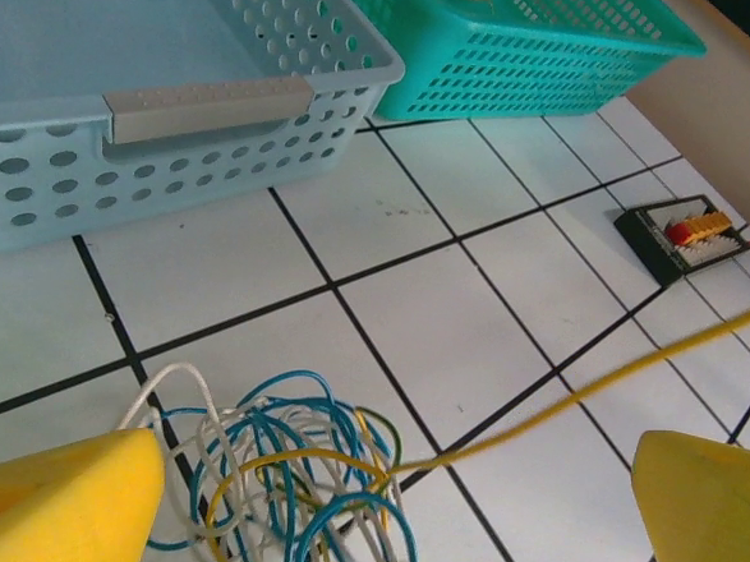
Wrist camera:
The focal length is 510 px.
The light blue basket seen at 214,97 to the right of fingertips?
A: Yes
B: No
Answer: B
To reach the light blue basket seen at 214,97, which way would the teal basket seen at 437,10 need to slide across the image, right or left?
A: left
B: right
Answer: A
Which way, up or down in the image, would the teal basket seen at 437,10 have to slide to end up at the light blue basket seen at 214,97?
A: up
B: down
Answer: B
